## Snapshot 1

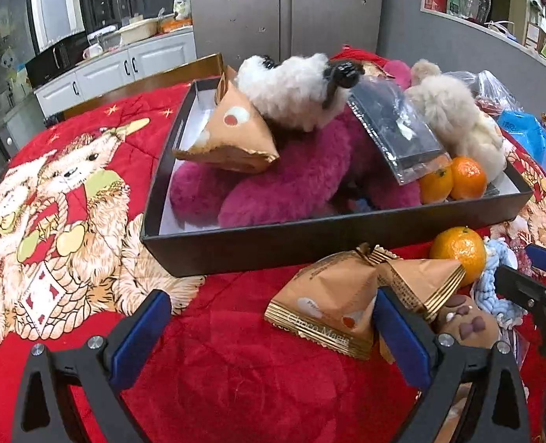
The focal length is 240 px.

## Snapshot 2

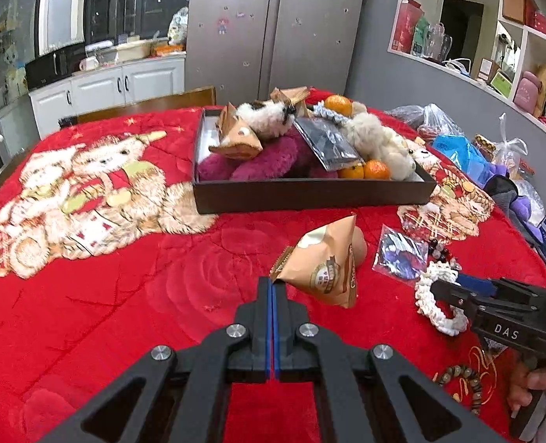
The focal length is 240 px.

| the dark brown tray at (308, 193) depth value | 0.239 meters. |
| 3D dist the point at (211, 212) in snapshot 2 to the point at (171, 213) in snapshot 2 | 0.042 meters. |
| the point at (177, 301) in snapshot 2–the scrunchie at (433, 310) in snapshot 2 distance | 0.211 meters. |
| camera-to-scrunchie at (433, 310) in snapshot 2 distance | 0.163 meters. |
